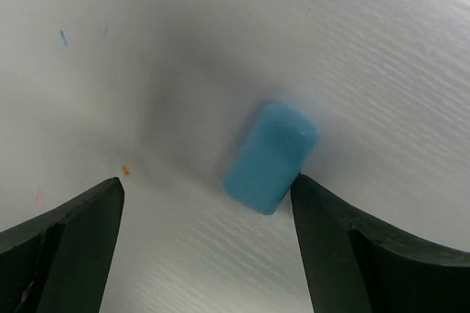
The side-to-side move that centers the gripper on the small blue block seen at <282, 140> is 3.0 centimetres to the right.
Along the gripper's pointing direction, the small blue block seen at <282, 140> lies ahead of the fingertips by 1.1 centimetres.
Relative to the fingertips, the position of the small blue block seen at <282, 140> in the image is higher.
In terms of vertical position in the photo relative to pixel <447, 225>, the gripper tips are further up.
